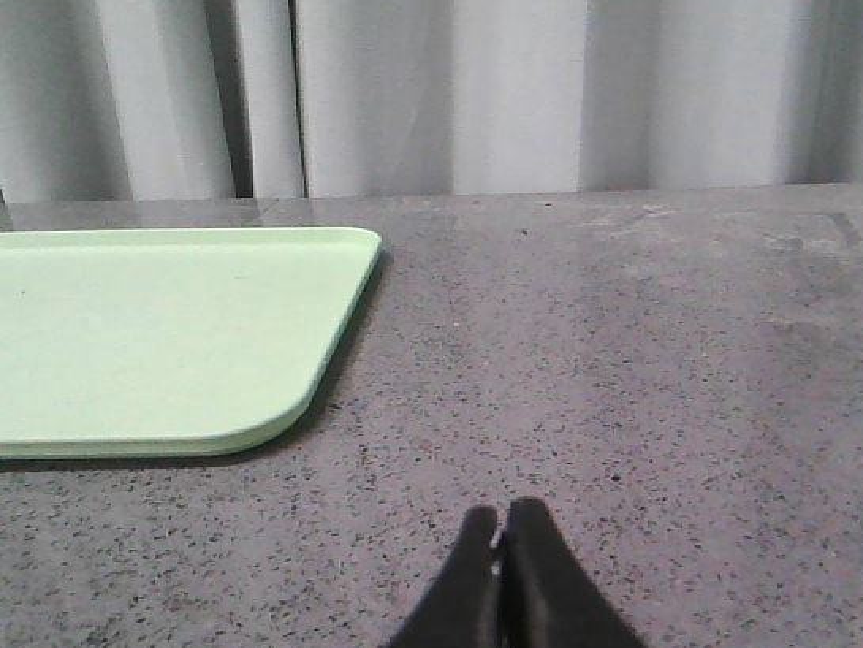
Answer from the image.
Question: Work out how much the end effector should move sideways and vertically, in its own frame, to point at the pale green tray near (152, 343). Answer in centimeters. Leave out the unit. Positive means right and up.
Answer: -18, -6

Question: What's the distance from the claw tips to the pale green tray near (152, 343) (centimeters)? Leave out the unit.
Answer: 33

